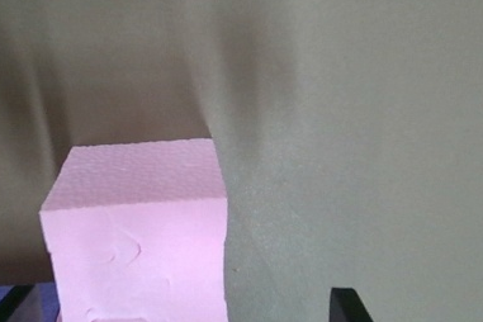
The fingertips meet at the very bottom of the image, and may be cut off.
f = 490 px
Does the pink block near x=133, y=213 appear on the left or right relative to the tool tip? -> Left.
